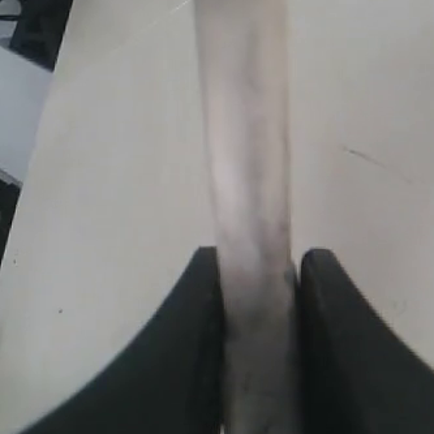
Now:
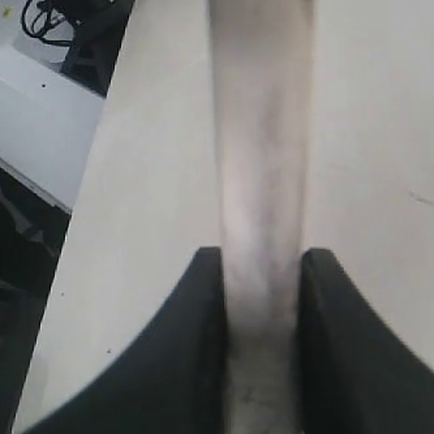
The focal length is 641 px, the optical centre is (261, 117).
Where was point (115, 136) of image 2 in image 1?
[64, 107]
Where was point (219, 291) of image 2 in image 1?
on the gripper
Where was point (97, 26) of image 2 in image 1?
[43, 0]
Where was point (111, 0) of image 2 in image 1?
out of view
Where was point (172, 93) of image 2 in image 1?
[120, 63]
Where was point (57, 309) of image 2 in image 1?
[10, 276]
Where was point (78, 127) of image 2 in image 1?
[30, 103]
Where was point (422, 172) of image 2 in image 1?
[353, 126]
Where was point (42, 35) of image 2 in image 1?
out of view
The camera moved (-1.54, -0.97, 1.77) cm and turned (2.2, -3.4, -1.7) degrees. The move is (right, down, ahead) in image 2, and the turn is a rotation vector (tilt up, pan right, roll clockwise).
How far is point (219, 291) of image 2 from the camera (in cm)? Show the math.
Same point in image 1: it moves with the camera, so can't triangulate
Estimated depth ≈ 9.8 cm
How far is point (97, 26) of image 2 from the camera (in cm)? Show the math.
Same point in image 1: (43, 0)
Lens distortion: small
Without the rotation = (43, 0) rotated by (-2.2, 3.4, 1.7) degrees = (89, 21)
Parallax in x = 89 - 97 = -8 px, too small to triangulate
Estimated depth ≈ 105.7 cm
